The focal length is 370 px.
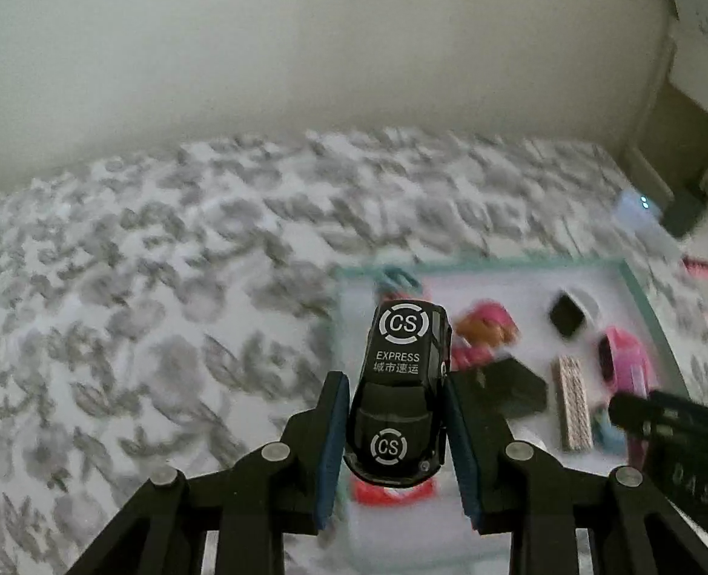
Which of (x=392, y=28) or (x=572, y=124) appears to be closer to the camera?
(x=392, y=28)

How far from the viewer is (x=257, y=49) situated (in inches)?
17.71

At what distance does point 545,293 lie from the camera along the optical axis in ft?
1.047

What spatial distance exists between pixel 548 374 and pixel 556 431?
5.0 centimetres

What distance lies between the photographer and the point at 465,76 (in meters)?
0.477

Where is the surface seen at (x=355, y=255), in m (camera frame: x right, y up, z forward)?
(0.001, 0.031, 0.358)

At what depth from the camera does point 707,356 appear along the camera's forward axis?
0.259 meters

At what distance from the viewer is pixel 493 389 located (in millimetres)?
214

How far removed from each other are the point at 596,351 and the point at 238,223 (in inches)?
14.84

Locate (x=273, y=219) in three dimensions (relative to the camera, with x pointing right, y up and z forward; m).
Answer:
(-0.087, 0.072, 0.387)

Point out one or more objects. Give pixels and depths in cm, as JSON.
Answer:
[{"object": "black toy car", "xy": [400, 392], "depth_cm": 11.1}, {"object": "grey leaf-pattern cover", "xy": [152, 295], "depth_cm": 33.7}]

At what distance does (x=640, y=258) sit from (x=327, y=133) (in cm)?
45.5

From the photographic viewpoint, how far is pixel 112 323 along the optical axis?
31.7cm

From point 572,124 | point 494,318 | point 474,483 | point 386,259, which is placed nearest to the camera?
point 474,483

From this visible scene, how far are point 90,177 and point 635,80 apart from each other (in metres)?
0.947

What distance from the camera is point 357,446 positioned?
0.108m

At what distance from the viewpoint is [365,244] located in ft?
1.198

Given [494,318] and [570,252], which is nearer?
[494,318]
